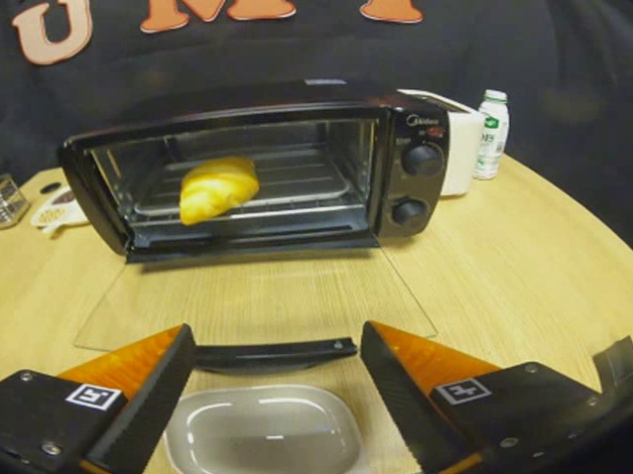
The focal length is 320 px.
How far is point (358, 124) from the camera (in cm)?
30.8
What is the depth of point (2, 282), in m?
0.350
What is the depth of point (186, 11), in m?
0.714
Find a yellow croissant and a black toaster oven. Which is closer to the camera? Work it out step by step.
Yellow croissant: at (221, 182), depth ≈ 30.5 cm
Black toaster oven: at (344, 143), depth ≈ 38.1 cm
Depths: 30.5 < 38.1
Closer to the camera: yellow croissant
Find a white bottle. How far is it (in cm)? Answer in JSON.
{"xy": [494, 113], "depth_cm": 40.1}
